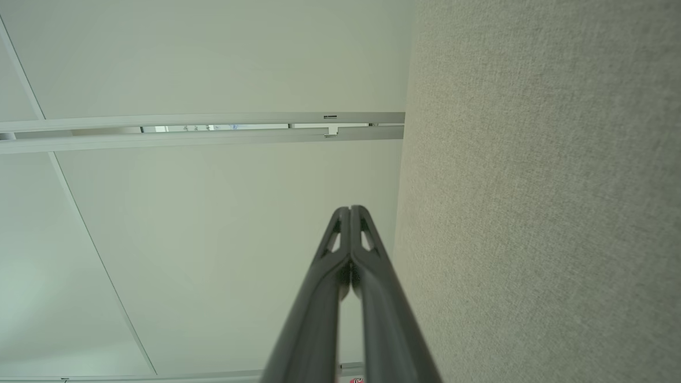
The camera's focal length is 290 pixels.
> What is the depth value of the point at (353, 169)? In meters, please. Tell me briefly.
From the lens, the point at (353, 169) is about 0.836 metres away.
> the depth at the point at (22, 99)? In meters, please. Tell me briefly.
Looking through the camera, the point at (22, 99) is about 0.682 metres away.
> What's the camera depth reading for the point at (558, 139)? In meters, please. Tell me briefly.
Relative to the camera, the point at (558, 139) sits at a depth of 0.160 metres.
